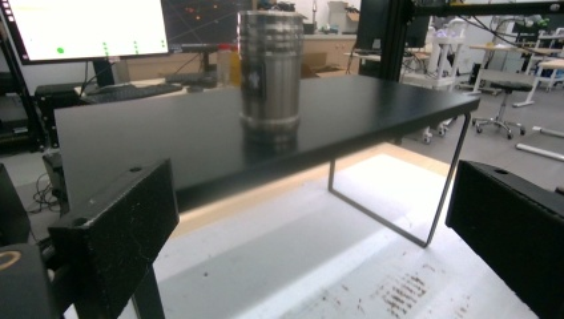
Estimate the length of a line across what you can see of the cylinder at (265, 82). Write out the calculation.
True size ≈ 3.8 cm
Endpoints: (241, 82), (299, 82)
Size in the image = 299 - 241 = 58 px
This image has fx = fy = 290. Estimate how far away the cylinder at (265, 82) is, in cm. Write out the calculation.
Depth = focal length × true size / size in the image = 290 × 3.8 / 58 = 19.0 cm
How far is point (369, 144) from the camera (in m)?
0.23
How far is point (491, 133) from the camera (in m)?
2.90
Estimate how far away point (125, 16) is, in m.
1.33
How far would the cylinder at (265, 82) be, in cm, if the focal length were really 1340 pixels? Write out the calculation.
Depth = focal length × true size / size in the image = 1340 × 3.8 / 58 = 87.8 cm
